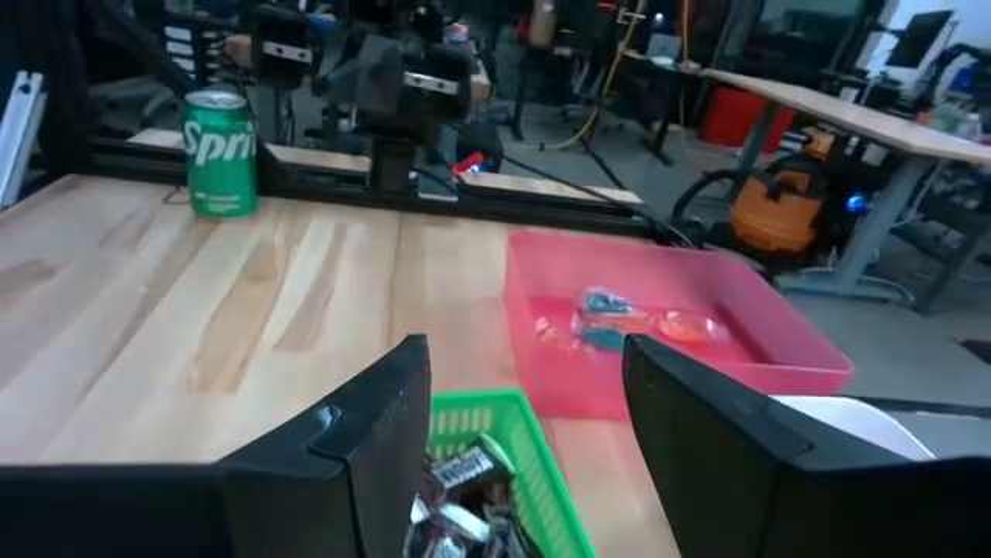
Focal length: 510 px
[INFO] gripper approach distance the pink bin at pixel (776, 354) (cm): 31.2
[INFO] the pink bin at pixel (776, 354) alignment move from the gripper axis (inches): 9.8 to the right, then 6.8 down
